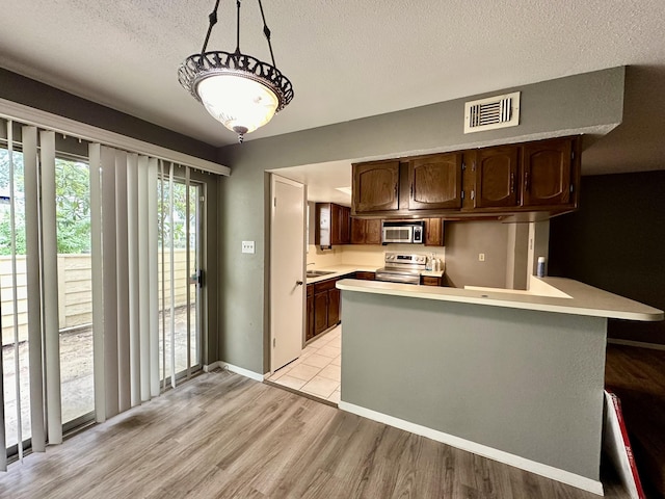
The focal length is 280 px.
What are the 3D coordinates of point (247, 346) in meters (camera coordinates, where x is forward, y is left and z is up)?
(3.03, 0.92, -1.06)

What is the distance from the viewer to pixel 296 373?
3.11 metres

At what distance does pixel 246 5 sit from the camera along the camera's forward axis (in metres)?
1.24

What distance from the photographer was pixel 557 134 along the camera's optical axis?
1.82 meters

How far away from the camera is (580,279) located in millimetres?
4031

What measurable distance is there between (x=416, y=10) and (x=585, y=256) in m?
4.43

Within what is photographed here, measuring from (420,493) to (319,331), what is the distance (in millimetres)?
2575

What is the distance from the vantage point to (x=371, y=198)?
2502 mm

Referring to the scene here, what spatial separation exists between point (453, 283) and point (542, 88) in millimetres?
3583

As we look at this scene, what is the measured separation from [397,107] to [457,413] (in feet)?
7.76

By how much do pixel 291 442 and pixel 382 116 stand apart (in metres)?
2.63

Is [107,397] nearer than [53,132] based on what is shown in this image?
No

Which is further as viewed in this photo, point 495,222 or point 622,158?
point 495,222

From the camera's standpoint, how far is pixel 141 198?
236cm

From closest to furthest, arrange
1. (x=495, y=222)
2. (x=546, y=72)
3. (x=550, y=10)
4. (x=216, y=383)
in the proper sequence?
(x=550, y=10) → (x=546, y=72) → (x=216, y=383) → (x=495, y=222)

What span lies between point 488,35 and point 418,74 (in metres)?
0.42

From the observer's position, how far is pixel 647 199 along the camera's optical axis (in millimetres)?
3699

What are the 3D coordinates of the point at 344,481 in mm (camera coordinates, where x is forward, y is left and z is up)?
(1730, -74, -1447)

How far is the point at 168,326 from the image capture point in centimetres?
277

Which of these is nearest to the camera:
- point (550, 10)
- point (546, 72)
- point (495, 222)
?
point (550, 10)

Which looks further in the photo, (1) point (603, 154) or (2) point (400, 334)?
(1) point (603, 154)

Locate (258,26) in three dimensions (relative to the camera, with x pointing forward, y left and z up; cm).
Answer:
(137, 37, 110)

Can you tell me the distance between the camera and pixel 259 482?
171 cm
